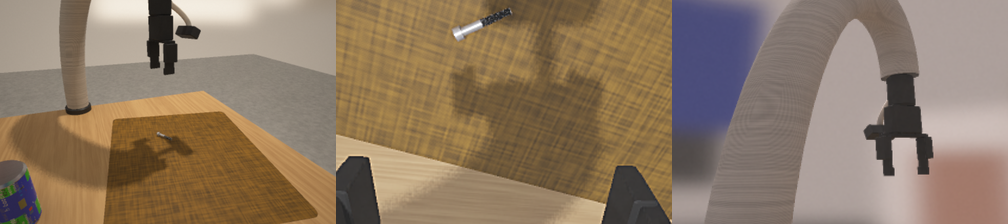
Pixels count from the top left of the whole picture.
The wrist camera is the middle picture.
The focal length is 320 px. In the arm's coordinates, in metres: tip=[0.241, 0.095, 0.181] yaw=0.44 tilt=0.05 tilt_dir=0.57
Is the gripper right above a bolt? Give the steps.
Bolt: pixel (478, 24)
Where the gripper would land: (488, 35)
Offset right in the image ≈ -0.009 m
Offset up in the image ≈ 0.012 m
Image right, in the arm's axes = (cos(yaw), sin(yaw)) = (cos(0.44), sin(0.44)) = (0.905, 0.426)
Image up, in the arm's axes = (-sin(yaw), cos(yaw)) = (-0.426, 0.905)
Move = offset right · image right + offset up · image up = -0.009 · (0.905, 0.426) + 0.012 · (-0.426, 0.905) = (-0.013, 0.007) m
New position = tip + move = (0.241, 0.095) + (-0.013, 0.007) = (0.228, 0.102) m
Length of the move = √((-0.013)² + 0.007²) = 0.015 m
Lined up (within 0.02 m)? 0.015 < 0.02, so yes
